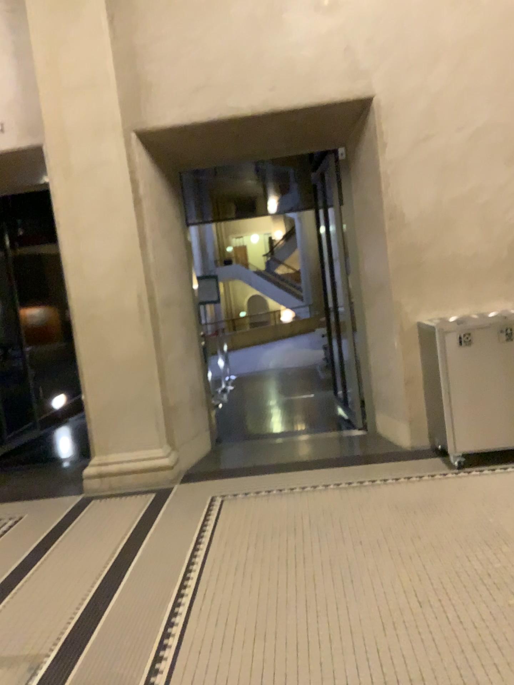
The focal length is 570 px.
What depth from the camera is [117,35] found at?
4.37 m

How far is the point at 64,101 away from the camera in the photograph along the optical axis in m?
4.28

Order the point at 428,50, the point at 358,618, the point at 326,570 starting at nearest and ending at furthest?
the point at 358,618
the point at 326,570
the point at 428,50

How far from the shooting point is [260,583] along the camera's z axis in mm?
2775

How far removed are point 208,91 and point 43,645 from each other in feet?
12.4

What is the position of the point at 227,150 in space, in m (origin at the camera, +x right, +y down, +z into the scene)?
(-0.24, -1.54, 4.78)

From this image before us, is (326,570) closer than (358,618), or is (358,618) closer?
(358,618)

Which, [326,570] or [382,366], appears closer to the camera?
[326,570]

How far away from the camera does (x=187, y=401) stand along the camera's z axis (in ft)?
16.2

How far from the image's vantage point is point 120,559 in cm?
321

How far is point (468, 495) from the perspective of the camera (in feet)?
11.6

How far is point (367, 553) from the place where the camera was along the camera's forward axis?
295cm

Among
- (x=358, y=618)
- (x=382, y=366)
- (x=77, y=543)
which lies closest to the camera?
(x=358, y=618)

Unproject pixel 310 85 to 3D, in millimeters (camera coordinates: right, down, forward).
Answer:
(415, -1890, 4340)

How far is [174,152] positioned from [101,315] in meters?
1.49

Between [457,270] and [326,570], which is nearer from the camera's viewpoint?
[326,570]

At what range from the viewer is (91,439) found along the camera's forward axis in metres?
4.57

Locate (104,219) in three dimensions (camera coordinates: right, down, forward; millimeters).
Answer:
(-1153, -881, 4363)

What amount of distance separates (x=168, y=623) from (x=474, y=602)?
1.33m

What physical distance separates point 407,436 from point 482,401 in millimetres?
914

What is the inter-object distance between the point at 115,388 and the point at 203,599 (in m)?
2.14

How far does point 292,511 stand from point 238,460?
119 cm

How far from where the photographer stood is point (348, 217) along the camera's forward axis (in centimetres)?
498
